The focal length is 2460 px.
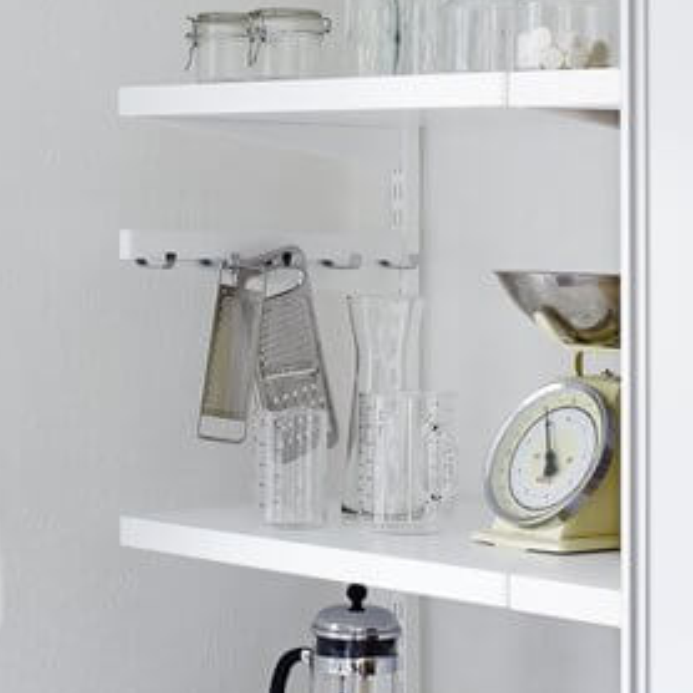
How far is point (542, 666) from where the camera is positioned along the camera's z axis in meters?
2.88

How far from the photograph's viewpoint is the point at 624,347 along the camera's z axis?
6.89ft

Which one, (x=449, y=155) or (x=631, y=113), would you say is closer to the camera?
(x=631, y=113)

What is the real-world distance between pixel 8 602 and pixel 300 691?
1.46 ft

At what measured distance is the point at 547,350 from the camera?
9.31ft

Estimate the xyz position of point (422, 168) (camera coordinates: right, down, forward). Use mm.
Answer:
(91, -215, 2980)

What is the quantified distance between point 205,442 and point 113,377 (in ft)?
0.59

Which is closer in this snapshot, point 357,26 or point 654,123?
point 654,123

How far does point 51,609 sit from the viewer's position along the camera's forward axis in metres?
2.88

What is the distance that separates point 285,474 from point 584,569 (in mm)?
439

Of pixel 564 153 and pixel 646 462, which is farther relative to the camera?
pixel 564 153

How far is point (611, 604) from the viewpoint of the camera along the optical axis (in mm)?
2157

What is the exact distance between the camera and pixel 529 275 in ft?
7.77

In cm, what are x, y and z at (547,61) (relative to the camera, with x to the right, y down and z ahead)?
(18, -26, 226)

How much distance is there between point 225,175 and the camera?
304cm

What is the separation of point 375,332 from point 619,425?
1.12ft

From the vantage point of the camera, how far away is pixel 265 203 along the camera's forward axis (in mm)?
3085

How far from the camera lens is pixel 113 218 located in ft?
9.61

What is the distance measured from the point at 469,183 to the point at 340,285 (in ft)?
0.73

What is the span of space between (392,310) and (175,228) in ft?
1.64

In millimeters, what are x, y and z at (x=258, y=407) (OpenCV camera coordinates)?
(-95, 66, 2647)
